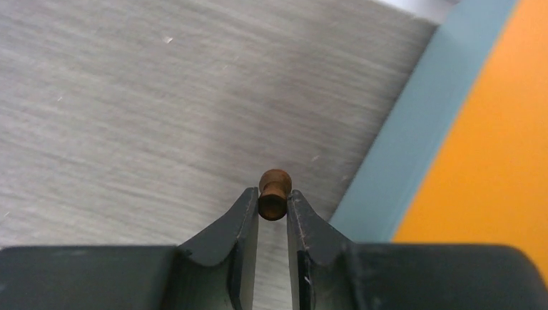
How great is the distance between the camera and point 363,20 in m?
0.19

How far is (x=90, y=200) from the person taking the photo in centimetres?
16.8

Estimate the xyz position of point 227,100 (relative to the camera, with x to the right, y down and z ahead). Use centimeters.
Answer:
(-2.7, -3.2, 17.9)

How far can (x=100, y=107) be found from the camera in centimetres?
17.3

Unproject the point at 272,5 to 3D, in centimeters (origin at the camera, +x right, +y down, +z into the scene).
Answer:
(-0.1, -9.0, 18.6)

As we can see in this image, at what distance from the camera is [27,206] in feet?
0.54

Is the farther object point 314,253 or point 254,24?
point 254,24

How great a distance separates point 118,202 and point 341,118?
13.5 centimetres

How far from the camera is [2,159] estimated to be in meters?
0.17

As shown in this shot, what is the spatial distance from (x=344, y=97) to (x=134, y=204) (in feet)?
0.44

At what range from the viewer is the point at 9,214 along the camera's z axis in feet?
0.54

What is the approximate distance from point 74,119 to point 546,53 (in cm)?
26.4

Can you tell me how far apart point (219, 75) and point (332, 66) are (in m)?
0.07

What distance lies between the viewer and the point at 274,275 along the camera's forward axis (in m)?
0.17

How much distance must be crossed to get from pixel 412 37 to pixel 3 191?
0.820 feet

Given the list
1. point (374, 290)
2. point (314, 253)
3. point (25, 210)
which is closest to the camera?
point (374, 290)

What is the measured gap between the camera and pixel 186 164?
0.17 metres

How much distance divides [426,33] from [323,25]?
6.6cm

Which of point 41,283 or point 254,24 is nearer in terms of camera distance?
point 41,283

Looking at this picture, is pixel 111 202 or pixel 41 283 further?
pixel 111 202

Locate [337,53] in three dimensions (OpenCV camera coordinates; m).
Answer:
(0.039, -0.061, 0.186)

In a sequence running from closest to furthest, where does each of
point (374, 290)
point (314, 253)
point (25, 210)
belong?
point (374, 290), point (314, 253), point (25, 210)

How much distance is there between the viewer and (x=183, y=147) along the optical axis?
175mm
